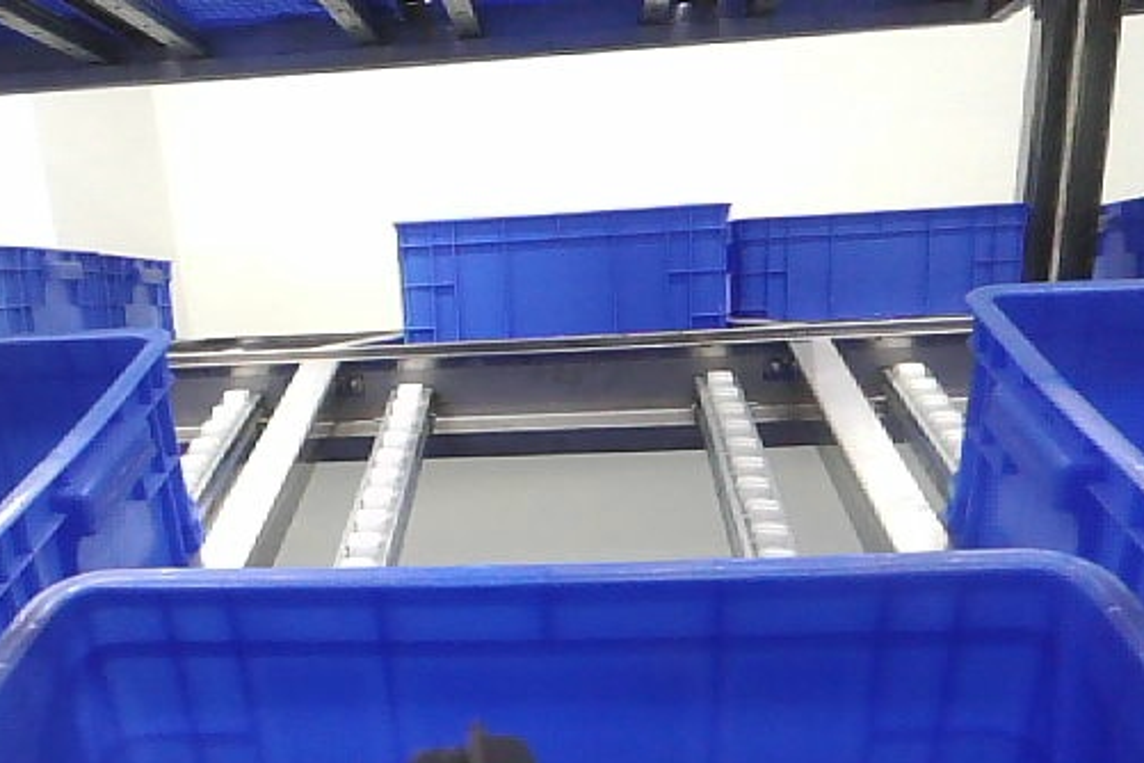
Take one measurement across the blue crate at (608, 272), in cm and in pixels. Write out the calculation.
Physical span ~ 39.8 cm
Edges: (403, 284), (725, 265)
Apparent span = sqrt((725 - 403)**2 + (284 - 265)**2) = 323 px
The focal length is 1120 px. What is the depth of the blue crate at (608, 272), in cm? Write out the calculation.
Distance from the camera = focal length * physical span / apparent span = 1120 * 39.8 / 323 = 138.0 cm
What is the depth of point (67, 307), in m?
1.611
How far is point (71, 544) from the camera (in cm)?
59.4
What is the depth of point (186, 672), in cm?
48.7
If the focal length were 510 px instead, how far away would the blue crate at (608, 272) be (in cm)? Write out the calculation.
Distance from the camera = focal length * physical span / apparent span = 510 * 39.8 / 323 = 62.8 cm
